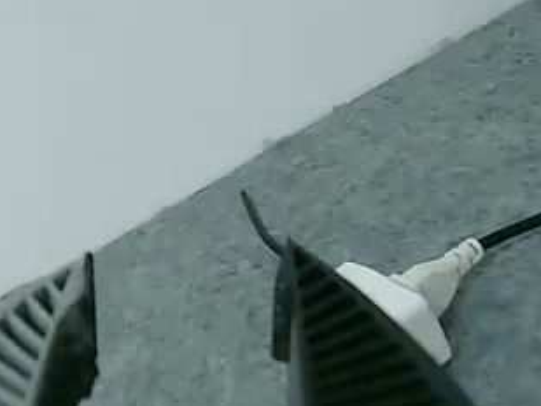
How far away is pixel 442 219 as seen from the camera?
36.2cm

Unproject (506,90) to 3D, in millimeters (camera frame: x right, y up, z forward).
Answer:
(122, 59, 424)

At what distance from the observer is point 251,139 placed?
48.1 cm

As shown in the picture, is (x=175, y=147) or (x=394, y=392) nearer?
(x=394, y=392)

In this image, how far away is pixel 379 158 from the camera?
1.393 ft

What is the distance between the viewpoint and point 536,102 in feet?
1.325

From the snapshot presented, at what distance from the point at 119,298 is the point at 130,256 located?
37 millimetres

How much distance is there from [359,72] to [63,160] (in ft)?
0.609

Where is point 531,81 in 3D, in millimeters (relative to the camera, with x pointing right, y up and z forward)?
(132, 63, 420)

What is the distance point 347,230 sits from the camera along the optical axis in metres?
0.386

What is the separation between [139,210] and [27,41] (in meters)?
0.123

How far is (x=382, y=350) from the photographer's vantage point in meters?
0.101

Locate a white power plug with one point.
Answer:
(398, 300)

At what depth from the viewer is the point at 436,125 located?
42.5cm

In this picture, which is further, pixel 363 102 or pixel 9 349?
pixel 363 102

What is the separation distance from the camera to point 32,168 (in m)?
0.450

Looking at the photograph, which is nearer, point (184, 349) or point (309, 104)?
point (184, 349)

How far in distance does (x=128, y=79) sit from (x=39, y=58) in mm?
52
